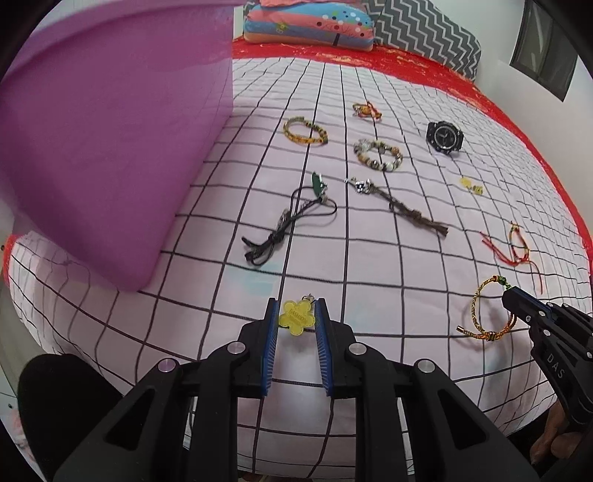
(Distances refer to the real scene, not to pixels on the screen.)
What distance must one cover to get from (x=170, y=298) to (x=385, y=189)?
228mm

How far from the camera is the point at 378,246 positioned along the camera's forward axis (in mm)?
184

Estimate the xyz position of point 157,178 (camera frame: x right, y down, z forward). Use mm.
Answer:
(-104, -52, 142)

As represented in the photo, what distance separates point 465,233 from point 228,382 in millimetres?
258

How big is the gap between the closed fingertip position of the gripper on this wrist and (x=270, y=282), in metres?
0.041

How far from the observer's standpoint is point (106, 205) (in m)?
0.093

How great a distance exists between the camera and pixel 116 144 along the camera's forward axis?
87mm

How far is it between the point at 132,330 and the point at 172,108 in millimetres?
174

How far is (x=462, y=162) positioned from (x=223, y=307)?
0.397 m

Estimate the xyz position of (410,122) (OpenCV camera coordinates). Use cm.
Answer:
(20.7, -22.8, 33.1)

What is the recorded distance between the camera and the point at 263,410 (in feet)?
0.387

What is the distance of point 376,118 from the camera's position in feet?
1.026

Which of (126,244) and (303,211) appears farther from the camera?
(303,211)

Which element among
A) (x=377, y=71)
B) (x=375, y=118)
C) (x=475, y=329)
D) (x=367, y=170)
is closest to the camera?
(x=475, y=329)

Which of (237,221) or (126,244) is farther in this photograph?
(237,221)

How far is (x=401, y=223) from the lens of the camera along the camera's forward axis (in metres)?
0.198

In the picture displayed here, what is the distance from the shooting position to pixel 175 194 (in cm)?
17.7

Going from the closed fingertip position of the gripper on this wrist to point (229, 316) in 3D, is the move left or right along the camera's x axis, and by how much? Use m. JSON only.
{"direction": "left", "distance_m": 0.047}

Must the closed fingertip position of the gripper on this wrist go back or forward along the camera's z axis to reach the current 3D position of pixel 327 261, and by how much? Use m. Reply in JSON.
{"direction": "forward", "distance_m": 0.046}

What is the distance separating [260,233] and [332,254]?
6.1 cm

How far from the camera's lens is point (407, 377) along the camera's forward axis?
6.2cm

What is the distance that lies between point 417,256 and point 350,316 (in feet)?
0.272

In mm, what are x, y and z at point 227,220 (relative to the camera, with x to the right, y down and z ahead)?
(-60, -24, 188)

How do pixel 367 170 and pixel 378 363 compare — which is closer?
pixel 378 363

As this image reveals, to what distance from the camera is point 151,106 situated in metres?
0.104

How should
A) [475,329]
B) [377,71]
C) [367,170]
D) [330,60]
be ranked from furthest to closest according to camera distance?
[330,60]
[377,71]
[367,170]
[475,329]

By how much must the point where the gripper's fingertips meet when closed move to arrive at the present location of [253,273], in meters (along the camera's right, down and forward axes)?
(-0.032, -0.015, 0.037)
